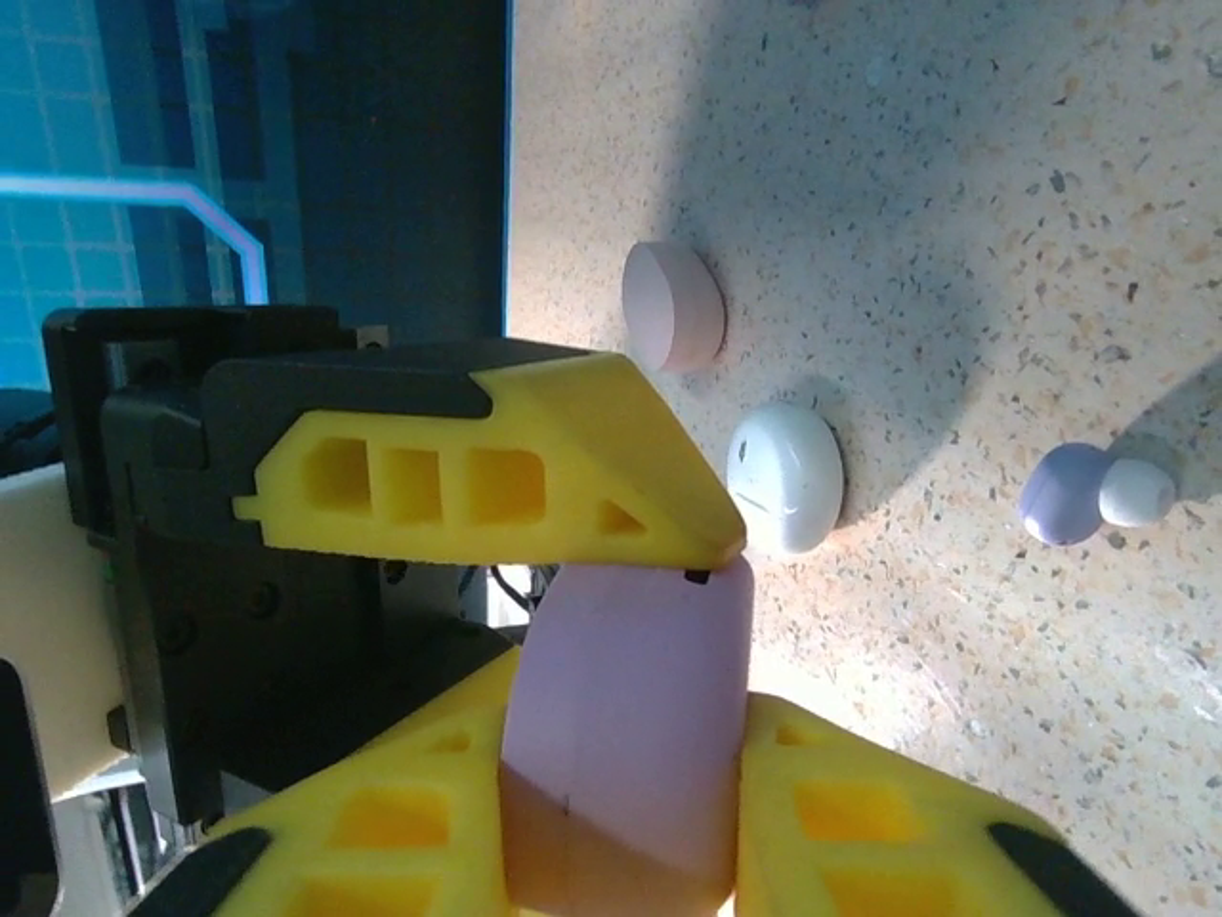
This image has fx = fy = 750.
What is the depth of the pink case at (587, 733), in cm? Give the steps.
Physical size ≈ 2.5 cm
Edge pixels: (504, 728), (740, 743)
Size in the image = √((740 - 504)² + (743 - 728)²) = 236 px
Distance = focal length · physical size / size in the image = 750 · 2.5 / 236 = 7.9 cm
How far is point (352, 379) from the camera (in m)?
0.094
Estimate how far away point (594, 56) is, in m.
0.408
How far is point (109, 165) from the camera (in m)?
0.575
